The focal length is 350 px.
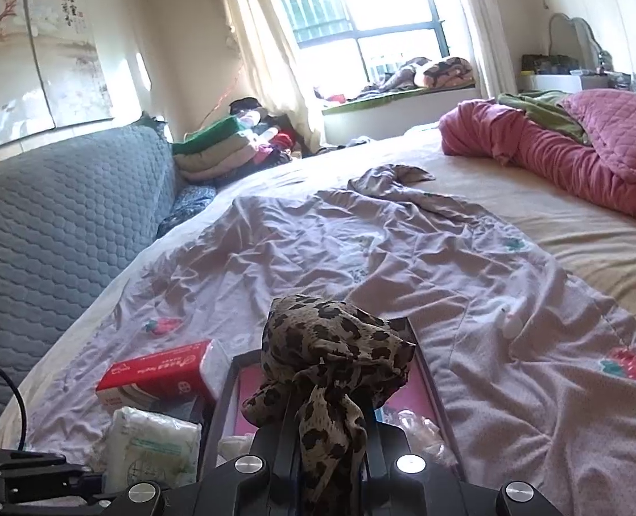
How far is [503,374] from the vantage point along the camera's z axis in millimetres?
301

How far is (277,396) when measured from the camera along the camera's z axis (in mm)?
105

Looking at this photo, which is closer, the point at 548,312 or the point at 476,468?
the point at 476,468

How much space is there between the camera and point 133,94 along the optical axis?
1993mm

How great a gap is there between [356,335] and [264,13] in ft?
9.822

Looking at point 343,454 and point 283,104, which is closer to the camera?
point 343,454

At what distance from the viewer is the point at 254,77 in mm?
2561

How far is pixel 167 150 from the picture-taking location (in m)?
1.836

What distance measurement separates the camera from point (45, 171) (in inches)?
36.86

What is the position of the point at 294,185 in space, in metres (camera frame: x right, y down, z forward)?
(-0.094, -0.289, 1.377)

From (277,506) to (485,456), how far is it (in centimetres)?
25.3

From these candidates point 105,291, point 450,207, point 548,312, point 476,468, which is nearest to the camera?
point 476,468

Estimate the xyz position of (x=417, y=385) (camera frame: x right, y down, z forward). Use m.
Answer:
(0.104, 0.131, 0.338)

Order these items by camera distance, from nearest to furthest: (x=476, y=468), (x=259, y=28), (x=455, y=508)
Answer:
1. (x=455, y=508)
2. (x=476, y=468)
3. (x=259, y=28)

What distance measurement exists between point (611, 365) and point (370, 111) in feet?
9.705

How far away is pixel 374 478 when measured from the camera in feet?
0.220

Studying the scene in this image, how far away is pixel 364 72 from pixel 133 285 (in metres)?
3.375

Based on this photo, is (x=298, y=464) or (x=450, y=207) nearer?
(x=298, y=464)

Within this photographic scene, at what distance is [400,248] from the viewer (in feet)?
2.018

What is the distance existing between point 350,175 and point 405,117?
1.957m

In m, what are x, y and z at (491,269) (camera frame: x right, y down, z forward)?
(0.256, 0.012, 0.477)

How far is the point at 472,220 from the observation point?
0.652 meters

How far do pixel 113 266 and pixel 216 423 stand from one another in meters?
1.036
